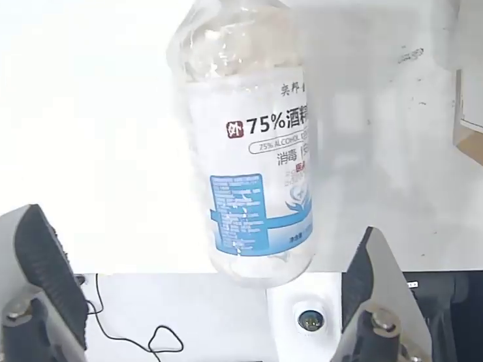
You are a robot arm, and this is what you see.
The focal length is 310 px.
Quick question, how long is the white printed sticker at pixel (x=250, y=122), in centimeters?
The maximum extent of the white printed sticker at pixel (x=250, y=122) is roughly 8.8 cm.

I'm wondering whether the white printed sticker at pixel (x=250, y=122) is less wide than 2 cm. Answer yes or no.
No

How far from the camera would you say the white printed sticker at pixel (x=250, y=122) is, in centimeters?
In camera coordinates, the white printed sticker at pixel (x=250, y=122) has a depth of 13.7 cm.

